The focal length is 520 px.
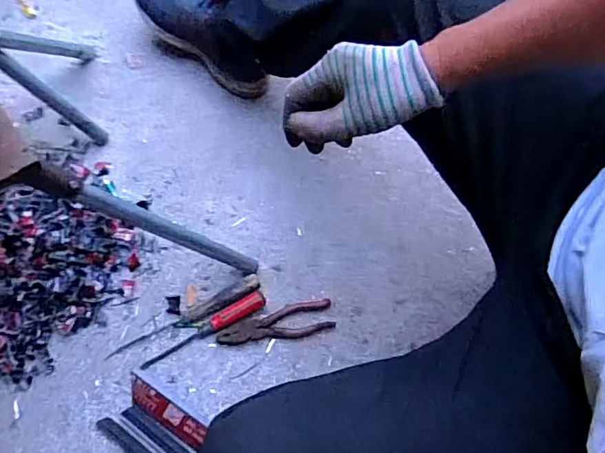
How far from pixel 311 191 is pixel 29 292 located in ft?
1.508

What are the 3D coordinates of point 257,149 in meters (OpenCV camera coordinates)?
(-0.079, -0.135, 0.917)

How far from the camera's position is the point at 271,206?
0.880 meters

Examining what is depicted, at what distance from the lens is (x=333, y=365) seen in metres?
0.788

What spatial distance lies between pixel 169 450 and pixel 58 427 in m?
0.158

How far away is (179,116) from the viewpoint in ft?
3.074

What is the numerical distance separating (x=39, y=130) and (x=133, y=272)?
0.316 m

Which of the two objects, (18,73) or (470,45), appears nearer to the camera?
(470,45)

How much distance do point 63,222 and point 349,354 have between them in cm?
48.6

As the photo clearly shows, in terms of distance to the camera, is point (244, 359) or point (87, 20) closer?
point (244, 359)

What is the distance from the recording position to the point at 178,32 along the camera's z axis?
0.924 meters

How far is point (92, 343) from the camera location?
777 millimetres

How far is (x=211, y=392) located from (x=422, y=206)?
45.6 cm

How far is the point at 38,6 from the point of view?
1.014m

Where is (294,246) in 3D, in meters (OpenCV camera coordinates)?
(-0.013, 0.032, 0.857)

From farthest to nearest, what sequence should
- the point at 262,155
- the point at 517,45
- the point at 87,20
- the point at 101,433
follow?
the point at 87,20 > the point at 262,155 > the point at 101,433 > the point at 517,45

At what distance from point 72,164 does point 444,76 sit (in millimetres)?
683

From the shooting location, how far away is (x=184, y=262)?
0.835 meters

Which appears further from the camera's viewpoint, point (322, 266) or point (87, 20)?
point (87, 20)

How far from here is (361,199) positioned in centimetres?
89.5

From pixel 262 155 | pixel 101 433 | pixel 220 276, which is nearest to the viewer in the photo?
pixel 101 433

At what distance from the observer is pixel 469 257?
0.865m

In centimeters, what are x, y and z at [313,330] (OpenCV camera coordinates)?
(1.7, 15.9, 80.1)
